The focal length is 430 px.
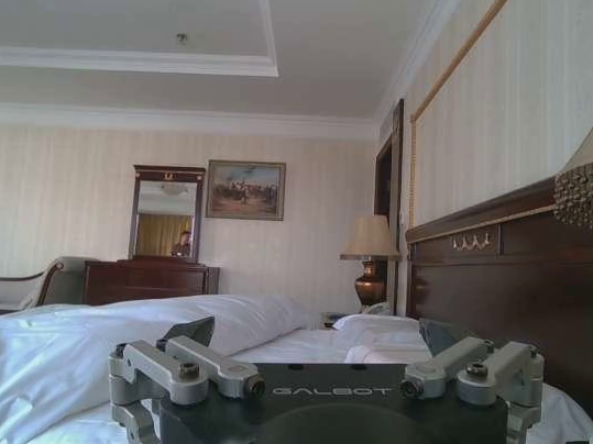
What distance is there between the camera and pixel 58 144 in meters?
4.462

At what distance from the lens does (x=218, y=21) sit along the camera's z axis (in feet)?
9.799

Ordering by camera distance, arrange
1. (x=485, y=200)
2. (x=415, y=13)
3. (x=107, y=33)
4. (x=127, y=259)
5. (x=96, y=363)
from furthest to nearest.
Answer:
(x=127, y=259) > (x=107, y=33) > (x=415, y=13) > (x=485, y=200) > (x=96, y=363)

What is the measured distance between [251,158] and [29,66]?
2.064m

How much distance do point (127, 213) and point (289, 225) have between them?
166.0 centimetres

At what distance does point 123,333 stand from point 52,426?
32.1 cm

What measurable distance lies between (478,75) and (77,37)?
9.750 feet

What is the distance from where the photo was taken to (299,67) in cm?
339.0

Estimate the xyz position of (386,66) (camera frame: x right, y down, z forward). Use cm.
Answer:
(69.1, -119.1, 330.4)

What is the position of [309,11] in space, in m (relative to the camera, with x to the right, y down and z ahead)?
(0.082, -1.297, 2.656)

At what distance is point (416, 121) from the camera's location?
2.832 metres

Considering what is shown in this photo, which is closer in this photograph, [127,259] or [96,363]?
[96,363]

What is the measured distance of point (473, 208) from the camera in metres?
1.612

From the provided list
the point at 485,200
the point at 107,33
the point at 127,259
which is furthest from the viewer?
the point at 127,259

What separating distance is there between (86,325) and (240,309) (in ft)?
2.231

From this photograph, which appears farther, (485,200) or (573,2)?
(485,200)

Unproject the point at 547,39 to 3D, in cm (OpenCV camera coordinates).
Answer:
(73.7, -53.9, 126.2)

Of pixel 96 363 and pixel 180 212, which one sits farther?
pixel 180 212

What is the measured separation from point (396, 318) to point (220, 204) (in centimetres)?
261.3

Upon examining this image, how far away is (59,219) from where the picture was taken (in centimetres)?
437.3

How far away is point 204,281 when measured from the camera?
3852 millimetres

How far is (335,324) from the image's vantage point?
235.8 cm

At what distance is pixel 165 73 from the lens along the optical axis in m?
3.577
